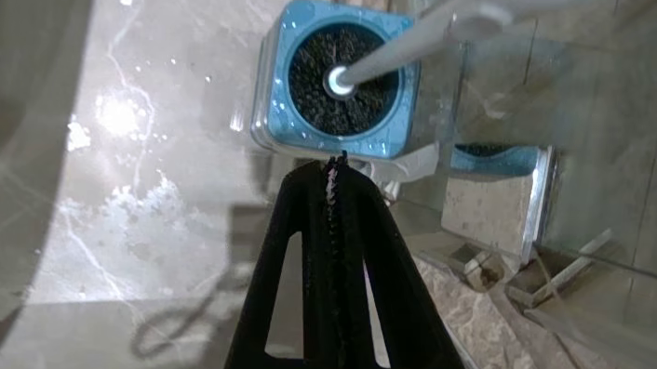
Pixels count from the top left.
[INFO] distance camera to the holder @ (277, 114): 41.0 centimetres
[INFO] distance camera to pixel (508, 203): 33.1 centimetres
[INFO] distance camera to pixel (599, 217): 28.2 centimetres
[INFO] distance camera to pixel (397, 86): 42.6 centimetres
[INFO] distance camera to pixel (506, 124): 36.3 centimetres
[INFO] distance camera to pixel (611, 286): 27.2 centimetres
